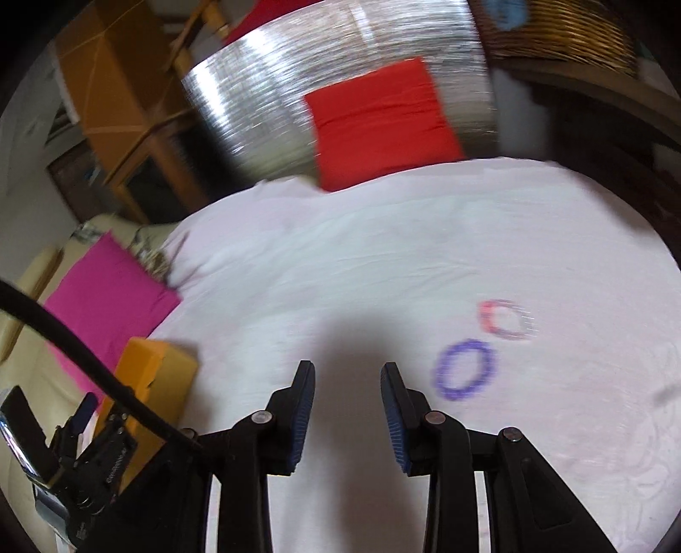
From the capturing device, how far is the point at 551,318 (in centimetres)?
20.7

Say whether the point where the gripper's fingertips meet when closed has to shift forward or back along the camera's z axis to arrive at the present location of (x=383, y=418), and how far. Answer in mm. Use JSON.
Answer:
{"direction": "forward", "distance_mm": 83}

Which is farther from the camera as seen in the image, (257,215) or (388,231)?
(257,215)

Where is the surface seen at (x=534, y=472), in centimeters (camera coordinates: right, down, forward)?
(5.4, 5.0, 4.7)

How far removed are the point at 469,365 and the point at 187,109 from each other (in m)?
1.171

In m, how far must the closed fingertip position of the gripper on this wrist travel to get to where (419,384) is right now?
0.121

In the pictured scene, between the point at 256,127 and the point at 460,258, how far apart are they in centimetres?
88.5

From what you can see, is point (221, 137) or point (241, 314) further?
point (221, 137)

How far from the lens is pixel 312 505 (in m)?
0.175

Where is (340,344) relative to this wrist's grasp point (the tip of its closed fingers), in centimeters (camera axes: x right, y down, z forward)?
(-0.6, 1.4, 15.4)

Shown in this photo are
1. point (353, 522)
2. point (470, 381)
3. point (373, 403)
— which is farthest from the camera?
point (373, 403)

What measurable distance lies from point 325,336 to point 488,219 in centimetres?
28.7

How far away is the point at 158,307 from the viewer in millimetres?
508

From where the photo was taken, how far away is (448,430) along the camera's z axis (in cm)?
6.9

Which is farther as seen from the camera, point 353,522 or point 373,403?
point 373,403

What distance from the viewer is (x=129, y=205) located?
31.34 inches

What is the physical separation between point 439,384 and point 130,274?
706mm

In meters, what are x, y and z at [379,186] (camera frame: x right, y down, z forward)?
(0.072, -0.233, 0.506)

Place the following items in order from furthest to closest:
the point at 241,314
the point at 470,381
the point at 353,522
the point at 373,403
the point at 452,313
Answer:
the point at 241,314 > the point at 452,313 > the point at 373,403 > the point at 470,381 > the point at 353,522

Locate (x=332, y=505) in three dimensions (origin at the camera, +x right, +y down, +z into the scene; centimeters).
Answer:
(-1.1, 17.6, 17.2)

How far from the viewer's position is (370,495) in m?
0.169

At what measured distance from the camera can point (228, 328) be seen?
380 mm

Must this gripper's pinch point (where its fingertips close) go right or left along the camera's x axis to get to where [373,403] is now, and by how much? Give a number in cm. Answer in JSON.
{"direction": "right", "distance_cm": 2.5}

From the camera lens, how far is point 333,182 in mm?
672

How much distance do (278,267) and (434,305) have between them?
0.915 ft

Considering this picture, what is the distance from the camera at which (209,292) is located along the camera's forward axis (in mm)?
496

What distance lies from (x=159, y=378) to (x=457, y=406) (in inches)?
13.91
